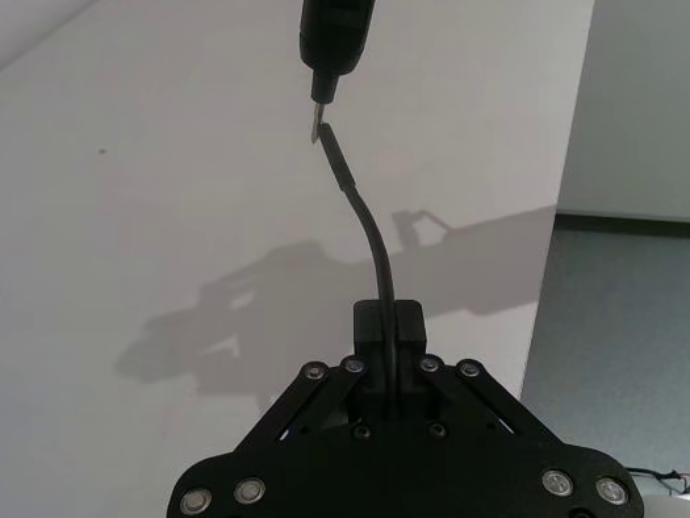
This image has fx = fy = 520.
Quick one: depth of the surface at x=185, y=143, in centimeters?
43.9 centimeters
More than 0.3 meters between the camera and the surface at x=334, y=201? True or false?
true
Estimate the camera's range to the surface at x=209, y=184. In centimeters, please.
40.4 centimeters
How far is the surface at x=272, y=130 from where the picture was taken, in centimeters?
44.3 centimeters
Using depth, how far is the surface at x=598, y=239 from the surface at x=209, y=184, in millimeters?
1174 millimeters
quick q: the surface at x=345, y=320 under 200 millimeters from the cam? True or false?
false
